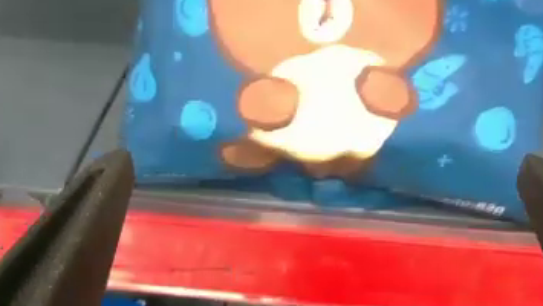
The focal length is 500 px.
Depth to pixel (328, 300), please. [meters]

0.239 meters

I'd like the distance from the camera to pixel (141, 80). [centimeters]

20.8 centimeters

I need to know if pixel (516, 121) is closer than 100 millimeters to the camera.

no

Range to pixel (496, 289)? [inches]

8.8 inches

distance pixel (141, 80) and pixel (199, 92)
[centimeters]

2.9 centimeters

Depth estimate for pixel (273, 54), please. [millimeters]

187 millimeters

